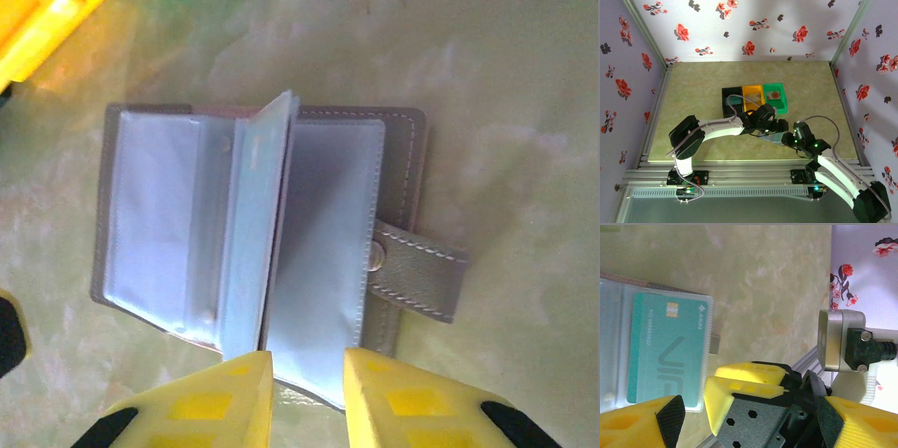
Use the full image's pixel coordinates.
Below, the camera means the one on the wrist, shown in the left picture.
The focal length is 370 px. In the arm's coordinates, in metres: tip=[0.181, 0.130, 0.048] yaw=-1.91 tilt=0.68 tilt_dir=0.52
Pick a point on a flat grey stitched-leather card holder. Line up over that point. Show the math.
Flat grey stitched-leather card holder: pixel (408, 168)
Where the gripper would land: (328, 352)
Gap right in the image ≈ 0.016 m
Gap up in the image ≈ 0.053 m
Image right, in the arm's axes = (cos(yaw), sin(yaw)) = (cos(-1.91), sin(-1.91)) = (-0.333, -0.943)
Image up, in the arm's axes = (-sin(yaw), cos(yaw)) = (0.943, -0.333)
Move = gap right × image right + gap up × image up = 0.016 × (-0.333, -0.943) + 0.053 × (0.943, -0.333) = (0.045, -0.033) m
New position = tip + move = (0.181, 0.130) + (0.045, -0.033) = (0.226, 0.097) m
Length of the move = √(0.045² + (-0.033)²) = 0.056 m
Already lined up (within 0.02 m)? 0.056 ≥ 0.02, so no
